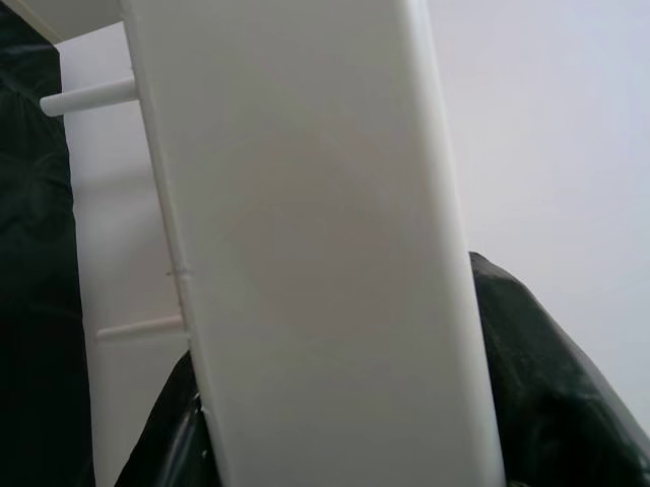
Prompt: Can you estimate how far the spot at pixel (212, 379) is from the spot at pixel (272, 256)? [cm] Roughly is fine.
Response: 2

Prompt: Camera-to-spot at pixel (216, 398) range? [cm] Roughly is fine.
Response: 6

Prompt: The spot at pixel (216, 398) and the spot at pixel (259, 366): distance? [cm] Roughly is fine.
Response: 1

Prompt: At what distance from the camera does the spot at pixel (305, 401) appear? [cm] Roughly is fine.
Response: 6

